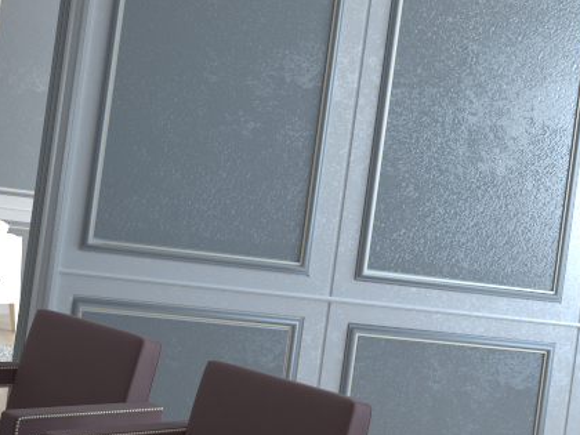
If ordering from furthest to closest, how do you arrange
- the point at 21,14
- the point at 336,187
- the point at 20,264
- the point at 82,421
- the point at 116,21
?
1. the point at 21,14
2. the point at 20,264
3. the point at 336,187
4. the point at 116,21
5. the point at 82,421

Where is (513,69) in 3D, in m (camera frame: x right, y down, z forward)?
(0.83, -0.55, 4.58)

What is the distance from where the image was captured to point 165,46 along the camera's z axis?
13.6 ft

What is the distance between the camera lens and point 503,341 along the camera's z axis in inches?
183

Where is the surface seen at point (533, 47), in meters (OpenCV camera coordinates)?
(0.91, -0.64, 4.60)

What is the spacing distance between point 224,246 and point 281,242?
0.21 m

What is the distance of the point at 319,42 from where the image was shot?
4333mm

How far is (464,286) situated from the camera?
15.0 ft

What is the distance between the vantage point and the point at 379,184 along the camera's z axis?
175 inches

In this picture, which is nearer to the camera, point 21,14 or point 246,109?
point 246,109

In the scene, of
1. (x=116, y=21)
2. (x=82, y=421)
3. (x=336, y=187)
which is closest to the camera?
(x=82, y=421)

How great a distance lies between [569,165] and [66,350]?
228 cm

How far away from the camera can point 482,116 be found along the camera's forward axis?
4554mm

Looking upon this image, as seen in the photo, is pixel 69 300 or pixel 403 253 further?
pixel 403 253

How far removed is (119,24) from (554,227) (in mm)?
1817

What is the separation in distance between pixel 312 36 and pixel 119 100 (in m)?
0.73

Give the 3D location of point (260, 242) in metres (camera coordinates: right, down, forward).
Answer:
(-0.11, 0.09, 4.31)

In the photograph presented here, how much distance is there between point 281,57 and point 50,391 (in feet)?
5.25

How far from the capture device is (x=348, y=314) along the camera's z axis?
4438 millimetres

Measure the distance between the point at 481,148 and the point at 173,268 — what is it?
1.24 m

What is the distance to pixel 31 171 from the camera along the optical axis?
7629 millimetres

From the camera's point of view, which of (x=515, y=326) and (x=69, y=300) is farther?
(x=515, y=326)

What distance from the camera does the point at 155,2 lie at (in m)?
4.14
